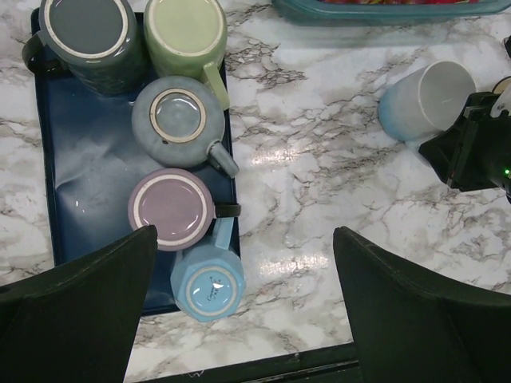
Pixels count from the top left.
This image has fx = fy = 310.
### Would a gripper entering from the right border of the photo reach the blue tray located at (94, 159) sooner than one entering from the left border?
No.

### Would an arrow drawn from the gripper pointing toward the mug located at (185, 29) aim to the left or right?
Left.

